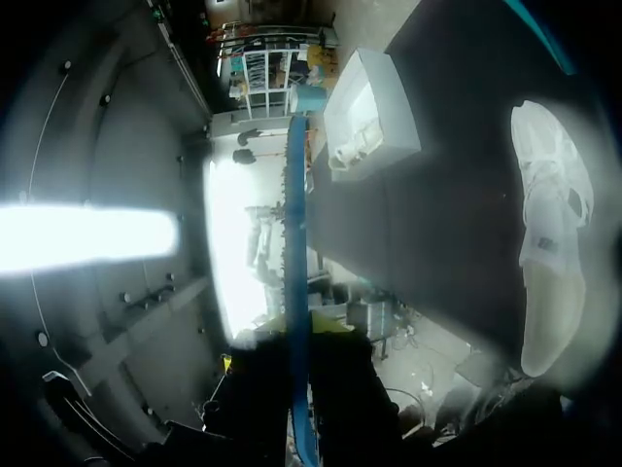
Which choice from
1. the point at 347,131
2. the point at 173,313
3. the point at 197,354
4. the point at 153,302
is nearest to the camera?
the point at 347,131

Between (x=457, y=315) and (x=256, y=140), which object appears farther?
(x=256, y=140)

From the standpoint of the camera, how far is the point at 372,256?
693 mm

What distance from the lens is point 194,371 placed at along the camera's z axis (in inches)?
114.20

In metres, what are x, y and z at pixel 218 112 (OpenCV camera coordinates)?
(-2.350, -3.383, 4.530)

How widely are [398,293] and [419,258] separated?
0.502 feet

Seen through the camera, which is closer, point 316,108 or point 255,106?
point 316,108

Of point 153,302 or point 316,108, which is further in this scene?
point 316,108

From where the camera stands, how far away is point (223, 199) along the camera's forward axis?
4559 mm

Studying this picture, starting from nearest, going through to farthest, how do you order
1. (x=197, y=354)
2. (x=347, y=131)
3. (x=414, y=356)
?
(x=347, y=131), (x=414, y=356), (x=197, y=354)

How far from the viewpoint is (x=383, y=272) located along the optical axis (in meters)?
0.621

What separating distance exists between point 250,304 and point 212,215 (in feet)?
7.462

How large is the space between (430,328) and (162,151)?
16.041 feet

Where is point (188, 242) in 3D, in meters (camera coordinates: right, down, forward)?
(-2.732, 0.156, 4.298)

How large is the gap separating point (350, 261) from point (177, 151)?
15.495ft

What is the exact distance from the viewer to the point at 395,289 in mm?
553

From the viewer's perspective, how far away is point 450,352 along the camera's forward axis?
1.014 metres

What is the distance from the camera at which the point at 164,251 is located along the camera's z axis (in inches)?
123.18

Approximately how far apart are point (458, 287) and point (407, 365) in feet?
6.184

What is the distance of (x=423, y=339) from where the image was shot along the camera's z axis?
53.82 inches

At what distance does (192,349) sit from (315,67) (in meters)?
5.197

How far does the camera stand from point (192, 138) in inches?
172.57

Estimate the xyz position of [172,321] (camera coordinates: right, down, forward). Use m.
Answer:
(-2.216, 1.438, 2.728)
